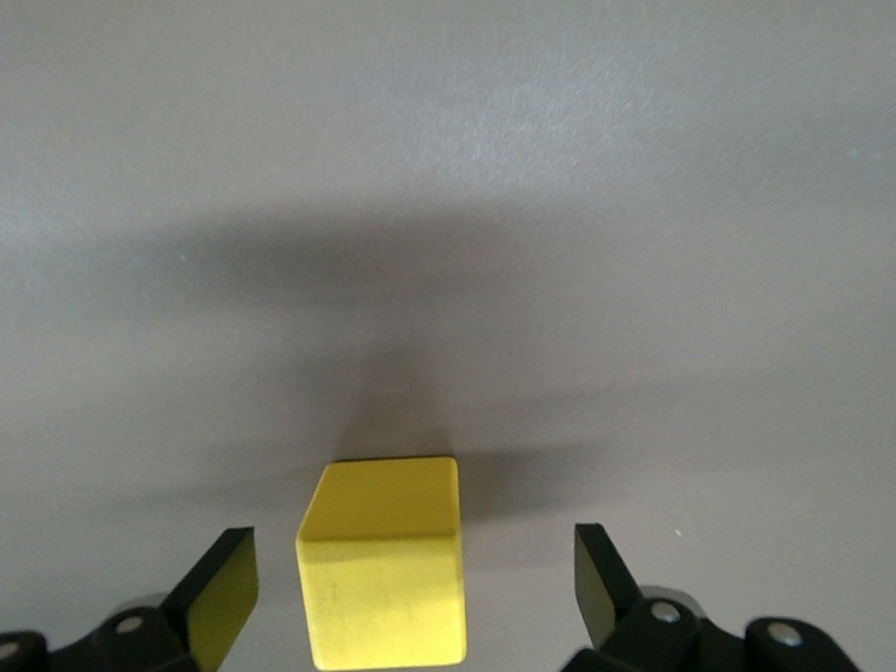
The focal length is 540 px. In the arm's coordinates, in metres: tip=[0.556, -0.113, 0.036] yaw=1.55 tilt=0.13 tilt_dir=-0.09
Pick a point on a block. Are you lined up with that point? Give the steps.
Block: at (382, 578)
Where the gripper would land: (416, 531)
Offset right in the picture ≈ -0.010 m
Offset up in the picture ≈ -0.013 m
Picture right, in the arm's axes = (cos(yaw), sin(yaw)) = (cos(1.55), sin(1.55)) = (0.021, 1.000)
Picture up, in the arm's axes = (-sin(yaw), cos(yaw)) = (-1.000, 0.021)
Move = offset right × picture right + offset up × picture up = -0.010 × (0.021, 1.000) + (-0.013) × (-1.000, 0.021) = (0.013, -0.010) m
Target = tip + move = (0.556, -0.113) + (0.013, -0.010) = (0.569, -0.123) m
Distance to move = √(0.013² + (-0.010)²) = 0.016 m
Lined up (within 0.02 m)? 0.016 < 0.02, so yes
